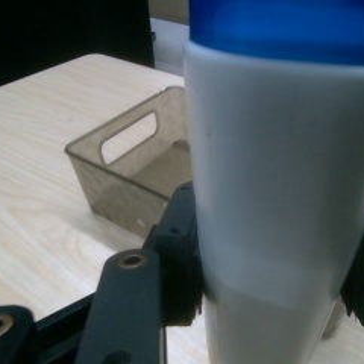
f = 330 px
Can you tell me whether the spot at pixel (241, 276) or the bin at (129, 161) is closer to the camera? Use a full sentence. The nearer to the camera, of the spot at pixel (241, 276) and the bin at (129, 161), is the spot at pixel (241, 276).
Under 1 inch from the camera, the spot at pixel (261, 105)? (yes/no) no
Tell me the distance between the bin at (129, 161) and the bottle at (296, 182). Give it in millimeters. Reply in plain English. Straight-line distance, the bin at (129, 161) to the bottle at (296, 182): 336 millimeters.
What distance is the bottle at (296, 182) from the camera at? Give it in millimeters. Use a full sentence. The range from the camera to the bottle at (296, 182) is 52 millimeters.
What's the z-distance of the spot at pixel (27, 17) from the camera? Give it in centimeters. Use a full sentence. The camera is separated from the spot at pixel (27, 17) by 116.7 centimeters.
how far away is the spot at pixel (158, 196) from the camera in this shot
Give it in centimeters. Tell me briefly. The depth of the spot at pixel (158, 196) is 25.1 centimeters.
